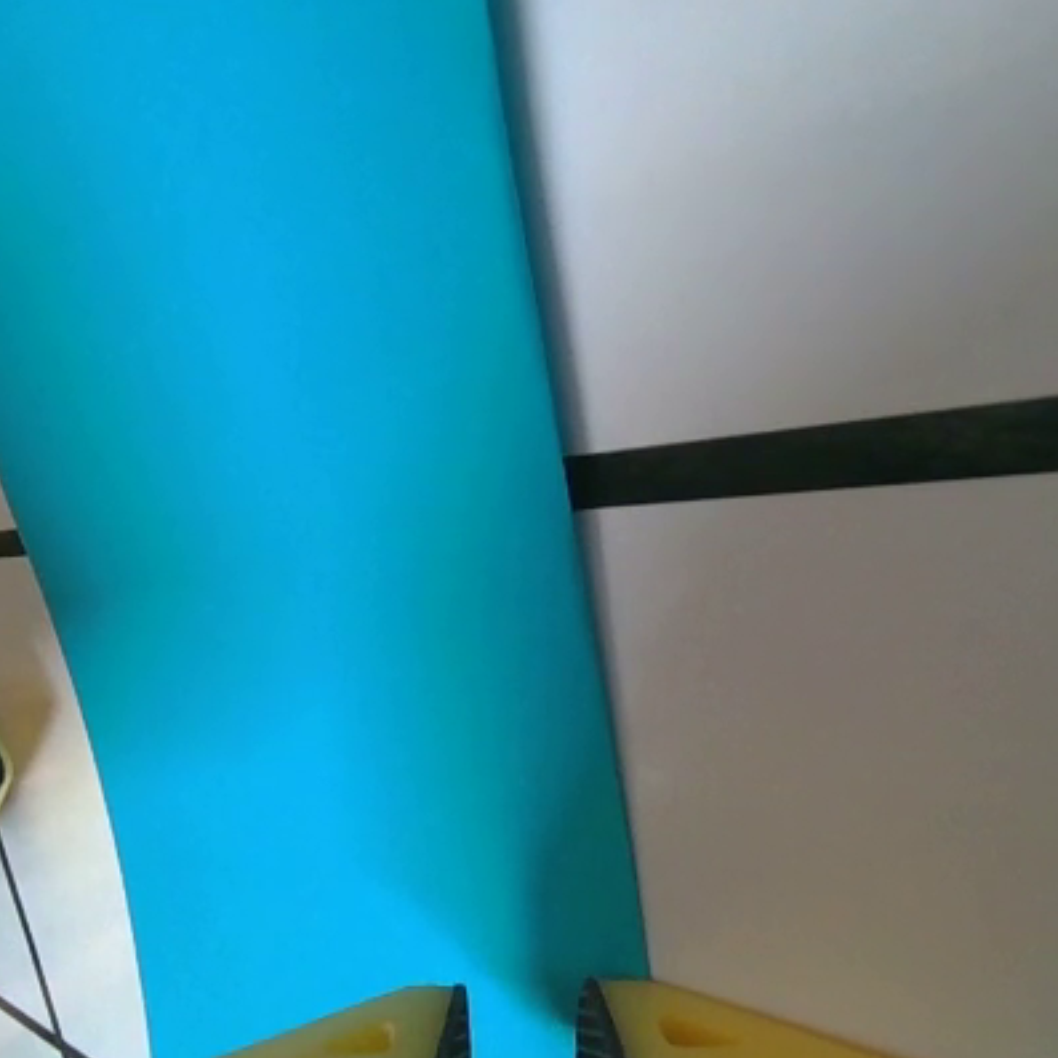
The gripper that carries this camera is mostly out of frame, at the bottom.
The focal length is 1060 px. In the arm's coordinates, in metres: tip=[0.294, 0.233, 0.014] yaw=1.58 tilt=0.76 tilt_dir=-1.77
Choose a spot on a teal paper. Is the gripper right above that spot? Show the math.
Teal paper: pixel (217, 227)
Spot straight below the gripper: (562, 1011)
Offset right in the image ~ -0.037 m
Offset up in the image ~ 0.069 m
Image right, in the arm's axes = (cos(yaw), sin(yaw)) = (cos(1.58), sin(1.58)) = (-0.009, 1.000)
Image up, in the arm's axes = (-sin(yaw), cos(yaw)) = (-1.000, -0.009)
Move = offset right * image right + offset up * image up = -0.037 * (-0.009, 1.000) + 0.069 * (-1.000, -0.009) = (-0.069, -0.038) m
Goal = tip + move = (0.294, 0.233) + (-0.069, -0.038) = (0.225, 0.195) m
Length of the move = sqrt((-0.069)**2 + (-0.038)**2) = 0.079 m
Lined up (within 0.02 m)? 0.079 >= 0.02, so no
